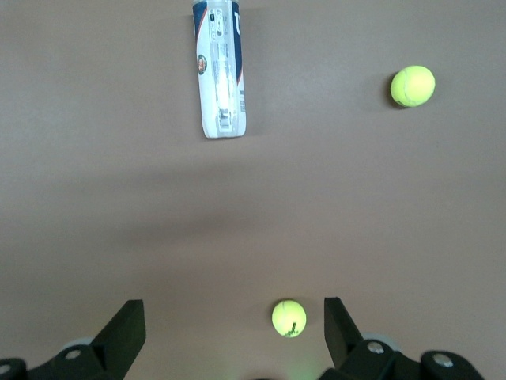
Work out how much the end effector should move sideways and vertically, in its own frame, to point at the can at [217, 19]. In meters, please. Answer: left by 0.043, up by 0.280
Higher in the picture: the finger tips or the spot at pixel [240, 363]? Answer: the finger tips
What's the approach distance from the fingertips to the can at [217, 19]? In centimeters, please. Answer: 32.4
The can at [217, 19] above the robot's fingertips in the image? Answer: yes
